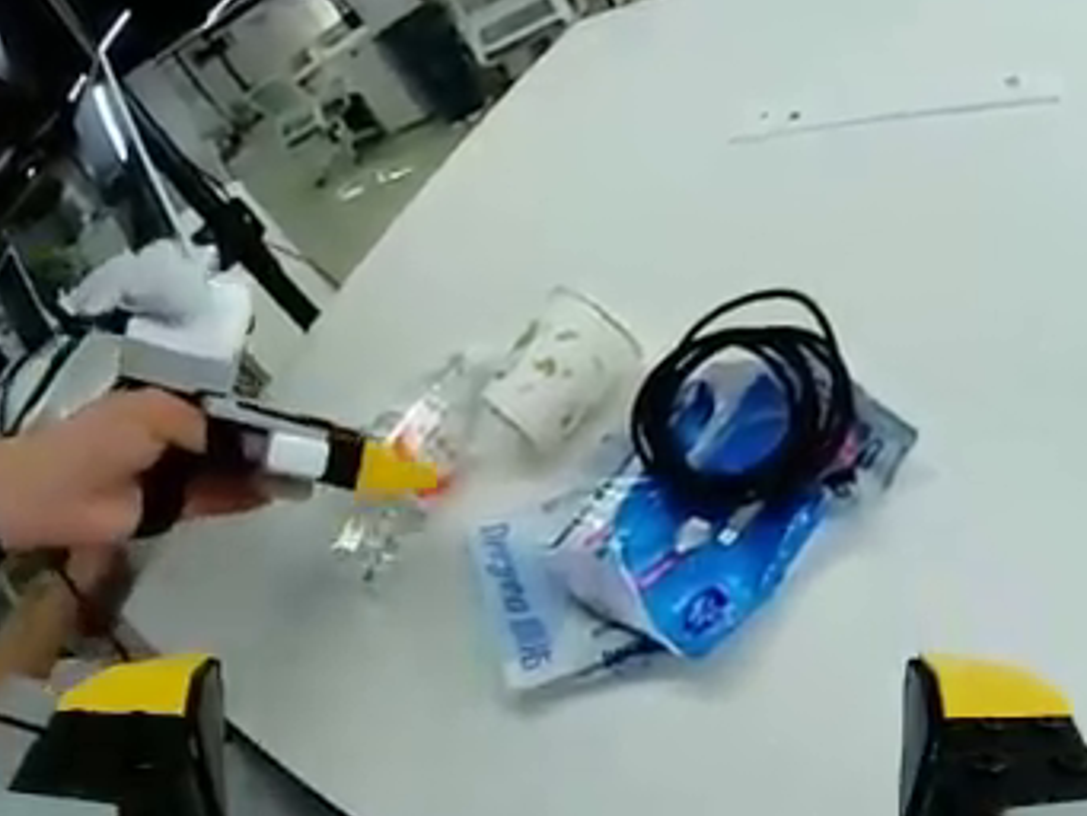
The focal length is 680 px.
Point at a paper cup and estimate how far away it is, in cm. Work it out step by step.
Pixel: (572, 355)
Endpoints: (510, 422), (607, 316)
Apparent size = √((607 − 510)² + (422 − 316)²) = 144 px
True size ≈ 7.9 cm
Depth = focal length × true size ÷ apparent size = 680 × 7.9 ÷ 144 = 37.3 cm
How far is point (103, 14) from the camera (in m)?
3.89
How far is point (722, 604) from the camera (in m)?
0.25
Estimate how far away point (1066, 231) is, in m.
0.30
